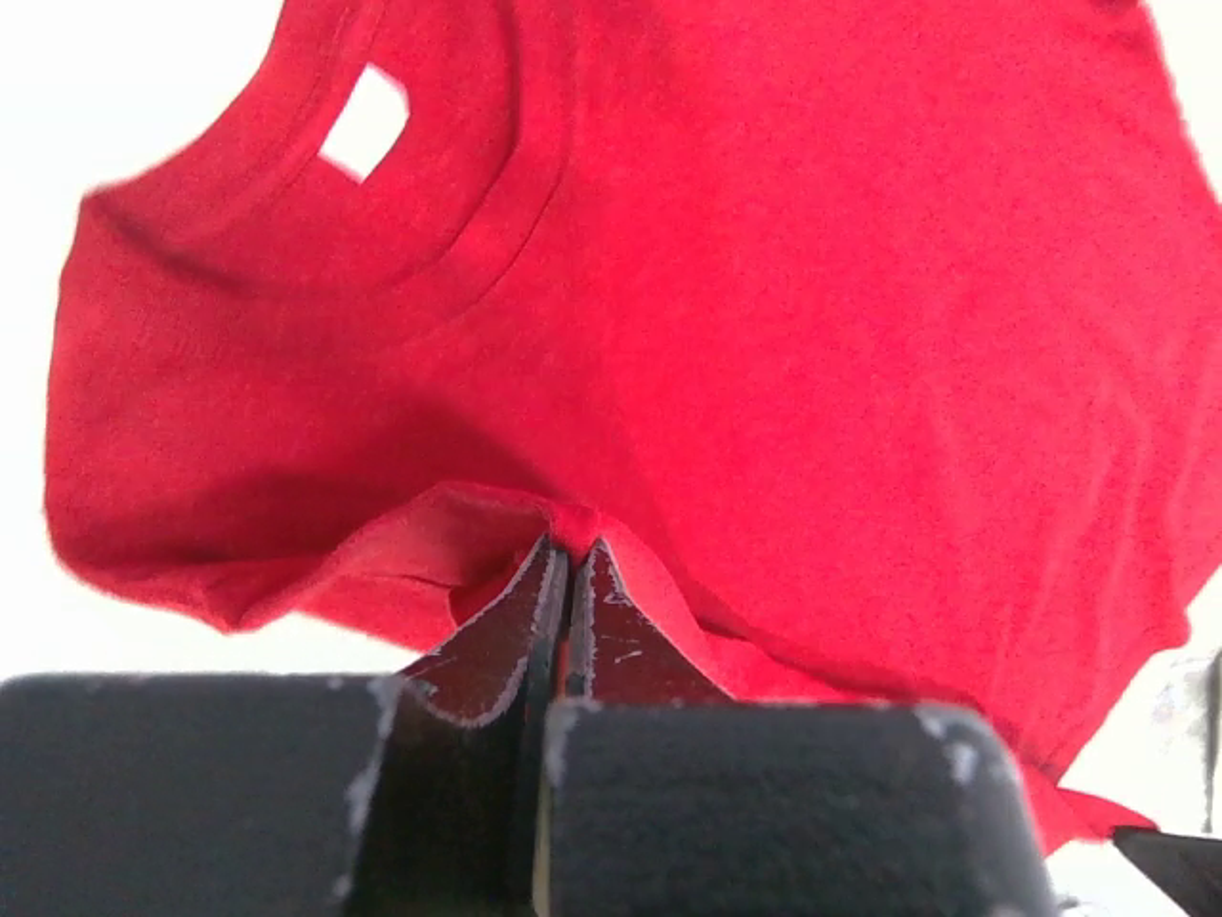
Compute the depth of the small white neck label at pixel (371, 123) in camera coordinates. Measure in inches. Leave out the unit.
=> 9.3
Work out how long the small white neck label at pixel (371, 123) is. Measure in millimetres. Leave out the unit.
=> 33
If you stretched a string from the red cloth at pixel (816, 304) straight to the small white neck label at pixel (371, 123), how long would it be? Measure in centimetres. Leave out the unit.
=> 19.2
